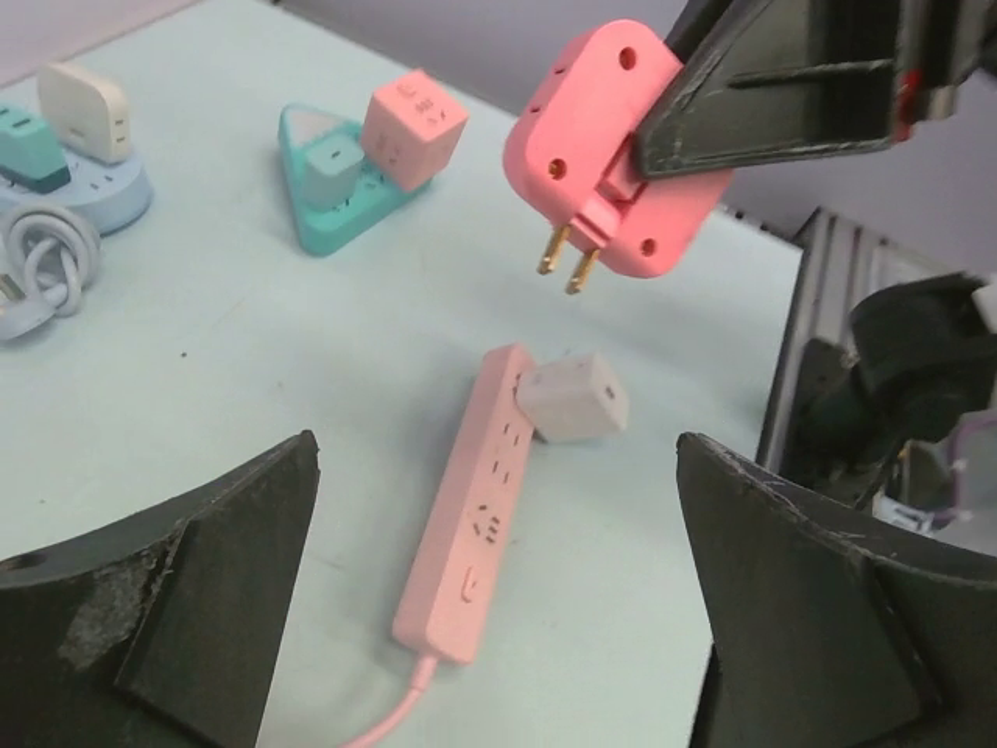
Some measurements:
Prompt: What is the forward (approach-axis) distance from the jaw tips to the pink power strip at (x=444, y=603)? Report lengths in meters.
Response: About 0.029 meters, forward only.

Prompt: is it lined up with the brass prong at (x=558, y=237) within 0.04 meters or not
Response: Yep.

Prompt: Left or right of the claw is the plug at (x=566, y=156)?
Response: Right, no doubt.

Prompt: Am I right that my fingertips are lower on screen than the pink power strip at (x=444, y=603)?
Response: Nope.

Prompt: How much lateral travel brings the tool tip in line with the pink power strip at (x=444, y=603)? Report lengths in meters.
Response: Best guess: 0.029 meters left.

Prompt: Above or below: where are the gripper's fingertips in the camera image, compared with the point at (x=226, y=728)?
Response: In the camera image, the gripper's fingertips are above the point at (x=226, y=728).

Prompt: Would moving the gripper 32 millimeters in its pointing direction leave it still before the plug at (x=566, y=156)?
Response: Yep.

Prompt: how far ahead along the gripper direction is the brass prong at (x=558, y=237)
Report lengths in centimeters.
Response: About 7.2 centimeters, forward only.

